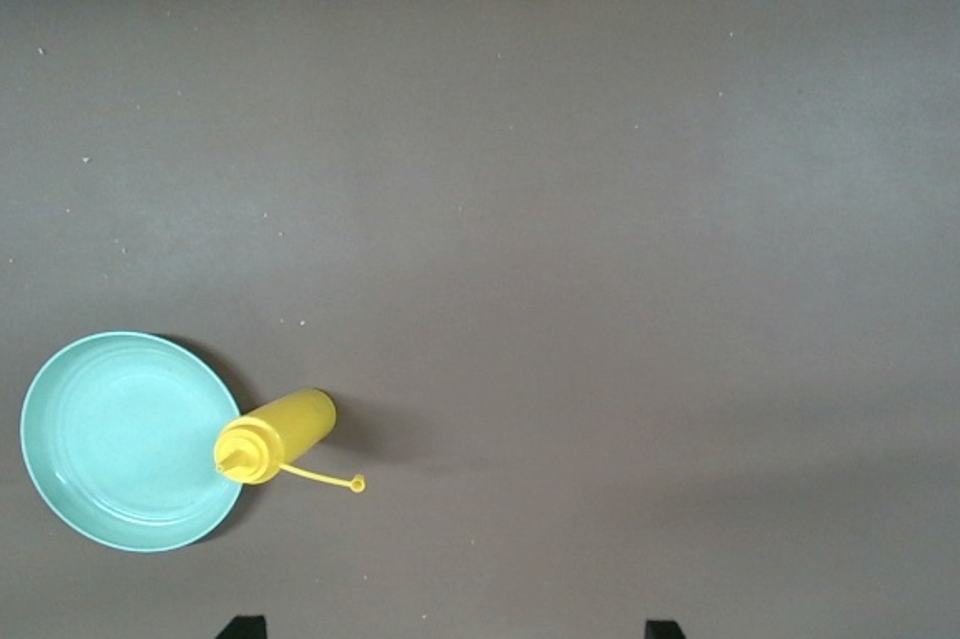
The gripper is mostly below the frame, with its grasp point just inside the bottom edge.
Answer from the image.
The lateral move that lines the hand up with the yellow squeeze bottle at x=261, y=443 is 14.7 centimeters left.
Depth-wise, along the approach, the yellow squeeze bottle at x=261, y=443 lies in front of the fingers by 26.4 centimeters.
